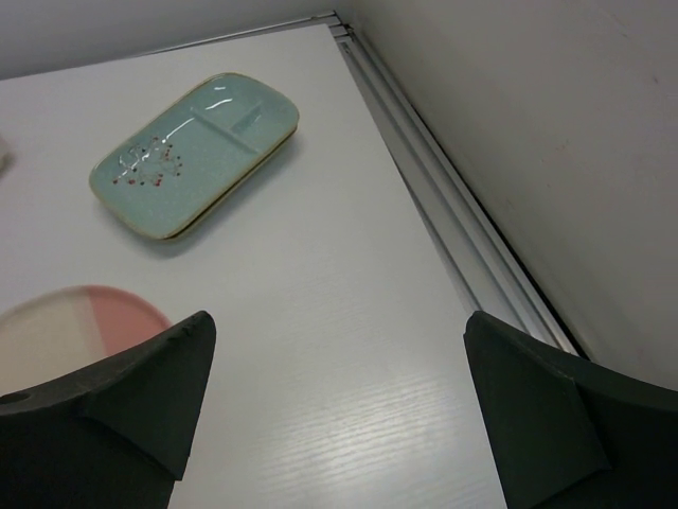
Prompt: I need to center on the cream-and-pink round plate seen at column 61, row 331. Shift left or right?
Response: Left.

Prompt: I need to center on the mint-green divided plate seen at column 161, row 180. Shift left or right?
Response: Left.

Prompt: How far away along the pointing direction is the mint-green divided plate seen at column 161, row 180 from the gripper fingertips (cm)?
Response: About 27.1 centimeters, forward only.

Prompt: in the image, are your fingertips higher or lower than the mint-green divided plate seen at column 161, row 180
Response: The fingertips are lower in the image.

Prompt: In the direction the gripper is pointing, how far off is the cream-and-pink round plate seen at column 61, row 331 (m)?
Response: Close to 0.112 meters.

